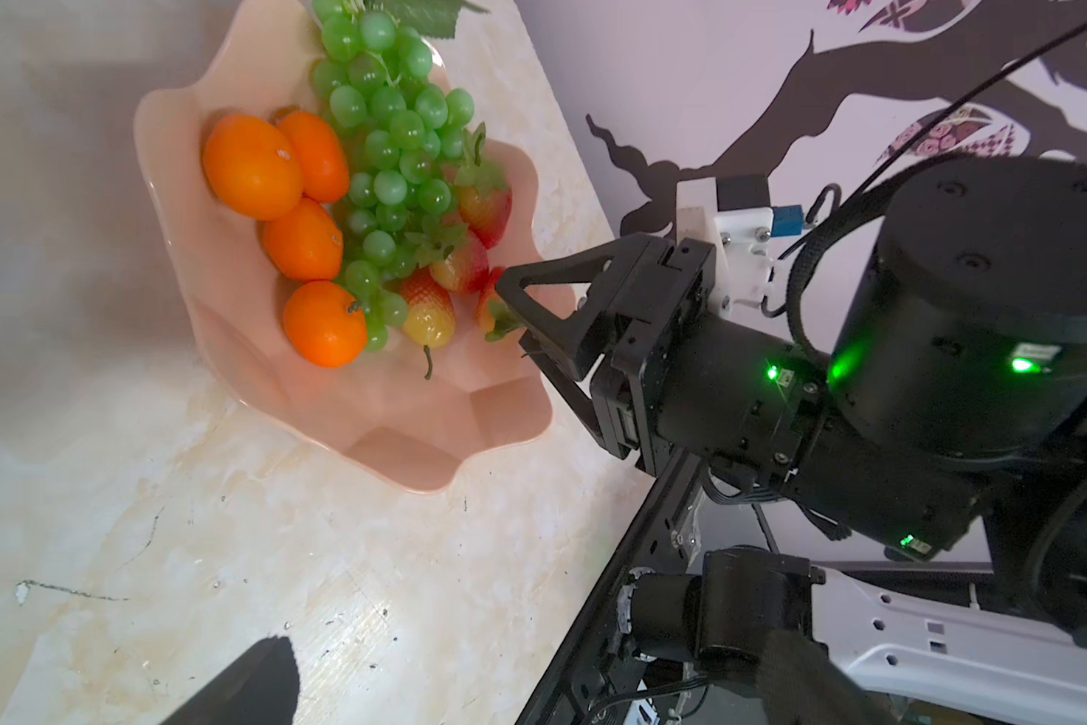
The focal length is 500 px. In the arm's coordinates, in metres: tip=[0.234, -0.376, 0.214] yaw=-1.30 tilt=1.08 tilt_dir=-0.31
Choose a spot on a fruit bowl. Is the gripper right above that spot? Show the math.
Fruit bowl: pixel (406, 425)
Going straight down, the gripper lands at: (216, 623)
Offset right in the image ≈ 0.071 m
Offset up in the image ≈ 0.095 m
Image right, in the arm's axes = (cos(yaw), sin(yaw)) = (cos(-1.30), sin(-1.30)) = (0.267, -0.964)
Image up, in the arm's axes = (-sin(yaw), cos(yaw)) = (0.964, 0.267)
Move = offset right × image right + offset up × image up = 0.071 × (0.267, -0.964) + 0.095 × (0.964, 0.267) = (0.111, -0.043) m
Goal = tip + move = (0.234, -0.376) + (0.111, -0.043) = (0.345, -0.419) m
Length of the move = √(0.111² + (-0.043)²) = 0.119 m
Lined up (within 0.02 m)? 0.119 ≥ 0.02, so no
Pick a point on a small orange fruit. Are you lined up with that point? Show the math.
Small orange fruit: pixel (249, 154)
Going straight down, the gripper lands at: (216, 623)
Offset right in the image ≈ -0.040 m, after correcting for the viewing angle (in raw pixels, the point is right of the landing spot)
Offset up in the image ≈ 0.180 m
Image right, in the arm's axes = (cos(yaw), sin(yaw)) = (cos(-1.30), sin(-1.30)) = (0.267, -0.964)
Image up, in the arm's axes = (-sin(yaw), cos(yaw)) = (0.964, 0.267)
Move = offset right × image right + offset up × image up = -0.040 × (0.267, -0.964) + 0.180 × (0.964, 0.267) = (0.163, 0.087) m
Goal = tip + move = (0.234, -0.376) + (0.163, 0.087) = (0.397, -0.289) m
Length of the move = √(0.163² + 0.087²) = 0.185 m
Lined up (within 0.02 m)? 0.185 ≥ 0.02, so no
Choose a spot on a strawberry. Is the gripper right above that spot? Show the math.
Strawberry: pixel (431, 323)
Going straight down, the gripper lands at: (216, 623)
Offset right in the image ≈ 0.077 m
Offset up in the image ≈ 0.155 m
Image right, in the arm's axes = (cos(yaw), sin(yaw)) = (cos(-1.30), sin(-1.30)) = (0.267, -0.964)
Image up, in the arm's axes = (-sin(yaw), cos(yaw)) = (0.964, 0.267)
Move = offset right × image right + offset up × image up = 0.077 × (0.267, -0.964) + 0.155 × (0.964, 0.267) = (0.170, -0.033) m
Goal = tip + move = (0.234, -0.376) + (0.170, -0.033) = (0.404, -0.409) m
Length of the move = √(0.170² + (-0.033)²) = 0.173 m
Lined up (within 0.02 m)? 0.173 ≥ 0.02, so no
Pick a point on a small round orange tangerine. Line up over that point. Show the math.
Small round orange tangerine: pixel (303, 244)
Going straight down, the gripper lands at: (216, 623)
Offset right in the image ≈ -0.003 m
Offset up in the image ≈ 0.168 m
Image right, in the arm's axes = (cos(yaw), sin(yaw)) = (cos(-1.30), sin(-1.30)) = (0.267, -0.964)
Image up, in the arm's axes = (-sin(yaw), cos(yaw)) = (0.964, 0.267)
Move = offset right × image right + offset up × image up = -0.003 × (0.267, -0.964) + 0.168 × (0.964, 0.267) = (0.161, 0.048) m
Goal = tip + move = (0.234, -0.376) + (0.161, 0.048) = (0.395, -0.328) m
Length of the move = √(0.161² + 0.048²) = 0.168 m
Lined up to begin with (within 0.02 m)? 0.168 ≥ 0.02, so no
